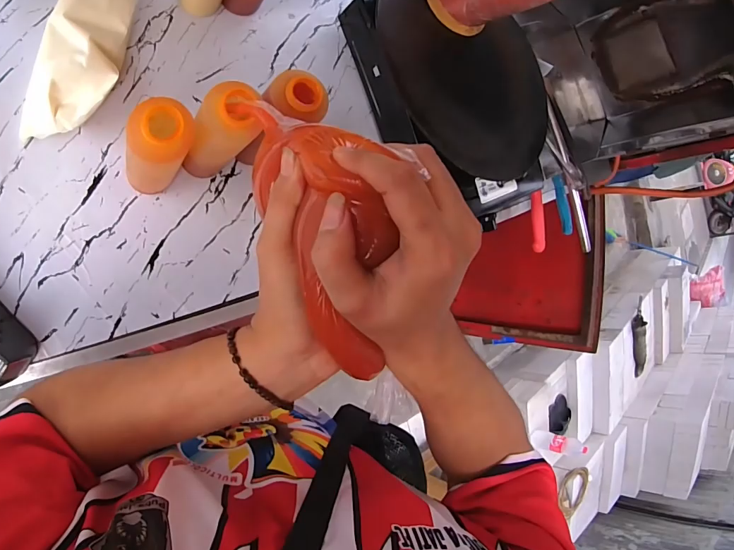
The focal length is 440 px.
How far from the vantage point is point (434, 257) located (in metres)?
0.21

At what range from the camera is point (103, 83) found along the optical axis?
38.2 centimetres

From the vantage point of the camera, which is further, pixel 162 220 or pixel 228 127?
pixel 162 220

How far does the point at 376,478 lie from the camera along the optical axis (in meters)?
0.33

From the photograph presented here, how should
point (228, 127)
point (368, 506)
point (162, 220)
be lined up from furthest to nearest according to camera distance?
1. point (162, 220)
2. point (228, 127)
3. point (368, 506)

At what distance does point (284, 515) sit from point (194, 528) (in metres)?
0.08

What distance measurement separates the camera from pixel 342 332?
24.5 centimetres

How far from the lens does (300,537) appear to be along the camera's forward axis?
250 millimetres

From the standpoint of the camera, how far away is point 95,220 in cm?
42.5

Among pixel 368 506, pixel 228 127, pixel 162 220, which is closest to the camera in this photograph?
pixel 368 506

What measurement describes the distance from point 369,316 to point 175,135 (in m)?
0.22

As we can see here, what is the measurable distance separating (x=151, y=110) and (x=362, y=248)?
0.21 m

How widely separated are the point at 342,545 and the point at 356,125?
54.3cm

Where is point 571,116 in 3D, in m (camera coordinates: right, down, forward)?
(0.517, -0.360, 0.921)

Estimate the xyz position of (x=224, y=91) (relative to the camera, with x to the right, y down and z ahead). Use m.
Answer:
(-0.116, -0.157, 0.331)

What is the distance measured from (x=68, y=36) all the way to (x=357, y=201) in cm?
41.5

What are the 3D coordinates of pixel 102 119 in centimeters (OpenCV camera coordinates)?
(-31.1, -18.8, 42.5)

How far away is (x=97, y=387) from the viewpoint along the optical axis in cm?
25.8

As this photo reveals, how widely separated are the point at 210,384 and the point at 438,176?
18.4cm

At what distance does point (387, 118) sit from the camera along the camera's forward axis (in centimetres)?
59.4

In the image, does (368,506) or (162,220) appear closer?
(368,506)

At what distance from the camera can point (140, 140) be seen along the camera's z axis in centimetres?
29.7
